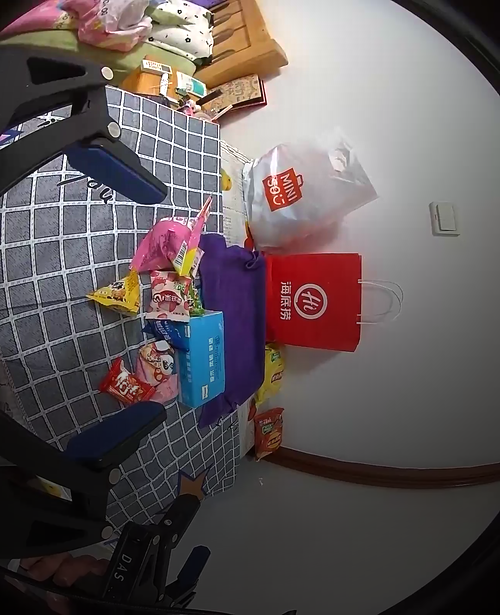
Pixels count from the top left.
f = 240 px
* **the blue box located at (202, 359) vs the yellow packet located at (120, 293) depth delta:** 11.6 cm.
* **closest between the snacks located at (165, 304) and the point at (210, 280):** The snacks located at (165, 304).
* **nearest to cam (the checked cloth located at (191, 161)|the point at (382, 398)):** The checked cloth located at (191, 161).
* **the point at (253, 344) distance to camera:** 61.6 cm.
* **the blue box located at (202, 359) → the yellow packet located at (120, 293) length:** 17.5 cm.
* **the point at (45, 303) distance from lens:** 21.2 cm.
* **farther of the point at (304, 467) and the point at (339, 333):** The point at (304, 467).
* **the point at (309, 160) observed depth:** 43.8 cm.
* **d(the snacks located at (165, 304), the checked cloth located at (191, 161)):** 28.0 cm.
